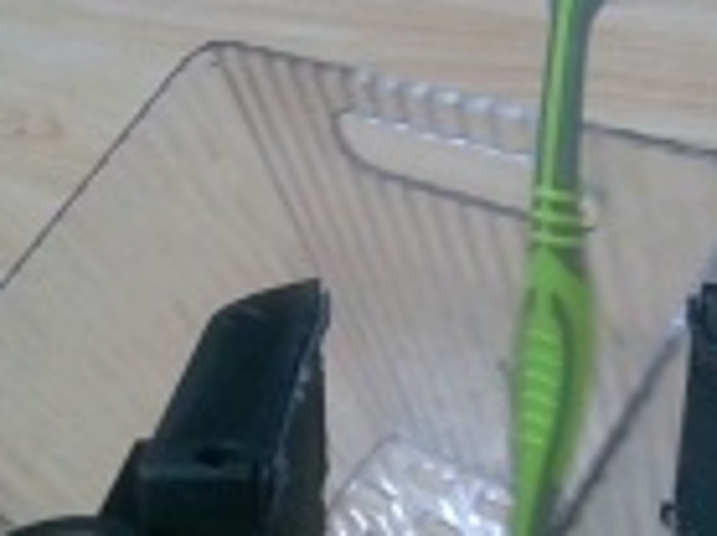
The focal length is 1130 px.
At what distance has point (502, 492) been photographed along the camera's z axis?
256 mm

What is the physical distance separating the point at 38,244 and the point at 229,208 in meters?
0.040

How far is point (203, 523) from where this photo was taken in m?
0.073

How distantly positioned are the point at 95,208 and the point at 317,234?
4.8 centimetres

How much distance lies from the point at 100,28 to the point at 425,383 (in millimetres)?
282

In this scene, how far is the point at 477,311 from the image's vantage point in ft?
0.693

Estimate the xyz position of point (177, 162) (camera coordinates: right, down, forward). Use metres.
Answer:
(-0.033, -0.019, 0.208)

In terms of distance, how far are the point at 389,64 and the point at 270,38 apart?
0.057m

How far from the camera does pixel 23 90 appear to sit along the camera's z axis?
45.5 centimetres

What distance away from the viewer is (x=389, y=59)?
392 mm

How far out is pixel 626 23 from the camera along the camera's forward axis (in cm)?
36.3

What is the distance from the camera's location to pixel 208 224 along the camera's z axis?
217mm

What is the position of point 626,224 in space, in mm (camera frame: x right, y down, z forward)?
(40, -6, 165)

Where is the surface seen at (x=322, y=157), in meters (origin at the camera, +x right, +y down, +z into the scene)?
(-0.006, -0.020, 0.207)

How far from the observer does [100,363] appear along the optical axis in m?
0.208

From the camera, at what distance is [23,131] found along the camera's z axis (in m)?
0.435
